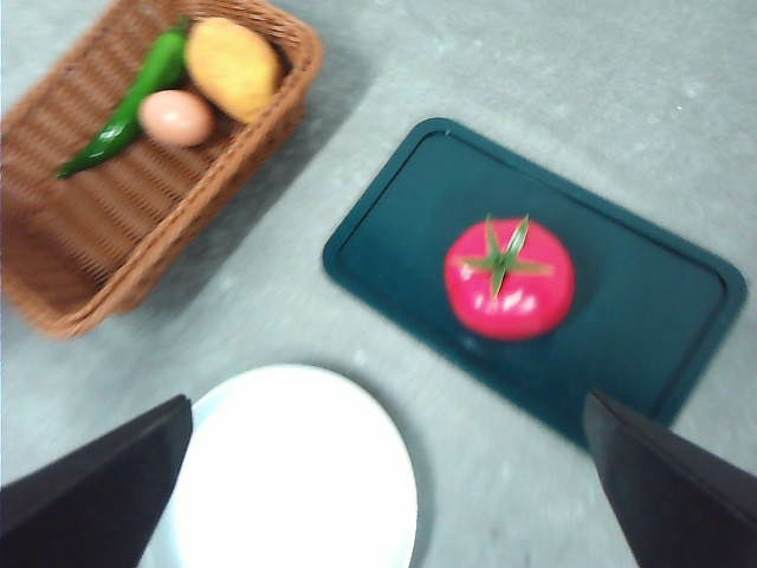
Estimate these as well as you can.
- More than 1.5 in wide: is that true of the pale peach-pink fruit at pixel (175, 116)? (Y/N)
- Y.
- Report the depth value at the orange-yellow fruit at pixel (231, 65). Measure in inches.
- About 15.3 in.
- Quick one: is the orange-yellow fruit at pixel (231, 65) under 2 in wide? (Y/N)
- N.
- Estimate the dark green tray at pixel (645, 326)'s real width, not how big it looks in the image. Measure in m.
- Roughly 0.159 m.
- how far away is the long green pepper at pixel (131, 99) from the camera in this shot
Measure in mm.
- The depth is 429 mm.
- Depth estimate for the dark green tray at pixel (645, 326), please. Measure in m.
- 0.360 m or so.
